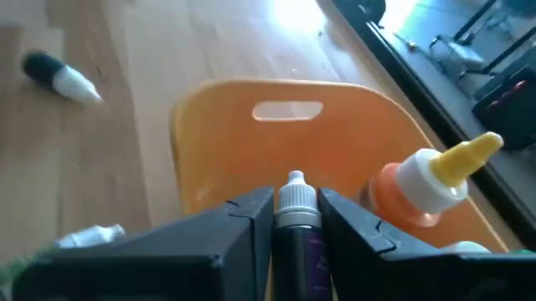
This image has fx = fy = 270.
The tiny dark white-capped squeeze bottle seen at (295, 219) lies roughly 2 cm from the fingertips.
